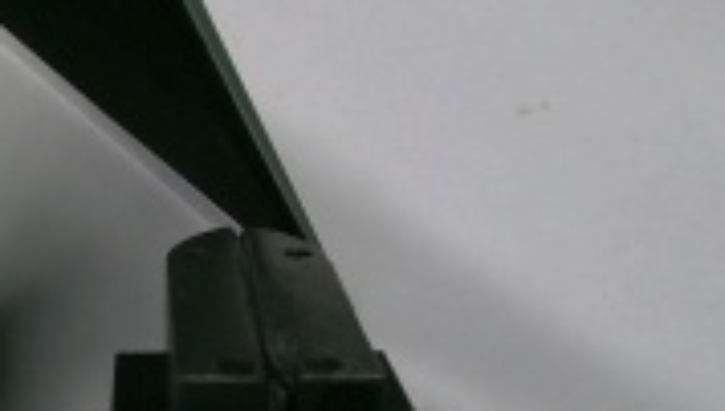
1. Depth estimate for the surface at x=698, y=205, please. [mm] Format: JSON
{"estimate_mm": 219}
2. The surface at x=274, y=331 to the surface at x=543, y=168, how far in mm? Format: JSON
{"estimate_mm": 149}
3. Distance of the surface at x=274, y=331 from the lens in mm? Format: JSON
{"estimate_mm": 85}
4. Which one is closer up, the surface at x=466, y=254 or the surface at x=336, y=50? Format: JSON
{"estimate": "surface at x=466, y=254"}
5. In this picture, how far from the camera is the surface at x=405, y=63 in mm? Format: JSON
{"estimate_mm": 242}
